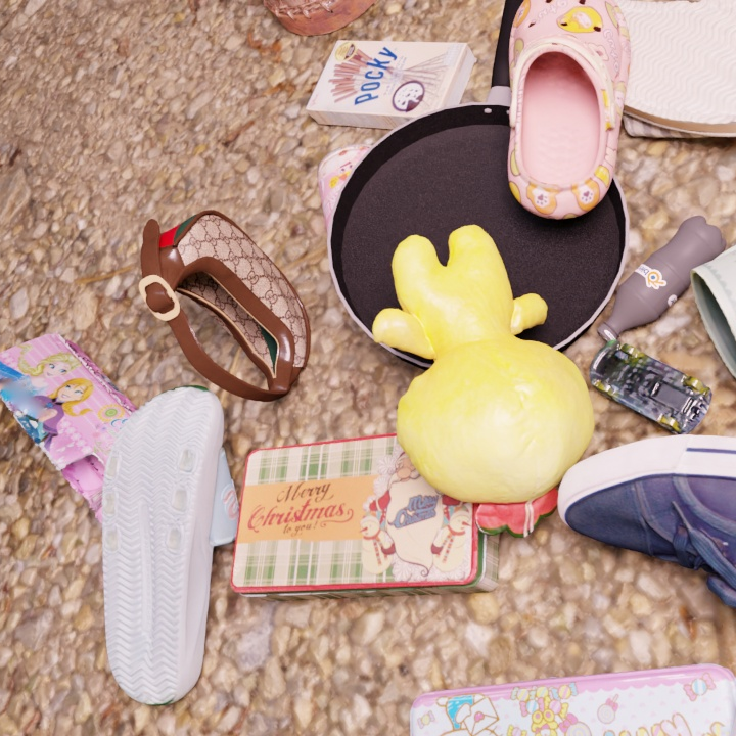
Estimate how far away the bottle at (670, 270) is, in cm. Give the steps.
Edges: (714, 226), (603, 338)
Physical size across the line of sight ~ 11.3 cm
Size in pixels = sqrt((714 - 603)**2 + (338 - 226)**2) = 158 px
Focal length ~ 940 px
Depth = focal length * physical size / size in pixels = 940 * 11.3 / 158 = 67.2 cm
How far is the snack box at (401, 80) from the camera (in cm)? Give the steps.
Edges: (316, 83), (466, 86)
Physical size across the line of sight ~ 13.8 cm
Size in pixels = sqrt((466 - 316)**2 + (86 - 83)**2) = 150 px
Depth = focal length * physical size / size in pixels = 940 * 13.8 / 150 = 86.5 cm
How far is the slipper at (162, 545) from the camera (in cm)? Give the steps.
Edges: (169, 389), (169, 702)
Physical size across the line of sight ~ 24.7 cm
Size in pixels = 702 - 389 = 313 px
Depth = focal length * physical size / size in pixels = 940 * 24.7 / 313 = 74.2 cm
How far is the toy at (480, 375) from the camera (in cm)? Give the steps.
Edges: (407, 238), (541, 515)
Physical size across the line of sight ~ 20.2 cm
Size in pixels = sqrt((541 - 407)**2 + (515 - 238)**2) = 308 px
Depth = focal length * physical size / size in pixels = 940 * 20.2 / 308 = 61.6 cm
